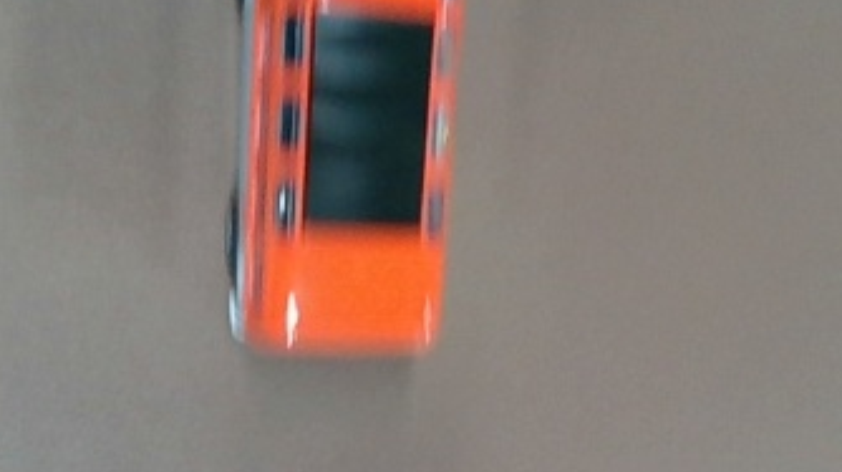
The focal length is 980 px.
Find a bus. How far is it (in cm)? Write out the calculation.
Position in the image: (346, 102)
Opposite edges: (241, 91), (455, 98)
Apparent size = sqrt((455 - 241)^2 + (98 - 91)^2) = 214 px
Real size ≈ 5.0 cm
Depth = focal length * real size / apparent size = 980 * 5.0 / 214 = 22.9 cm
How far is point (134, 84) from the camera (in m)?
0.25
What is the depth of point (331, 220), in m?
0.23
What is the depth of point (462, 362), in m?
0.28
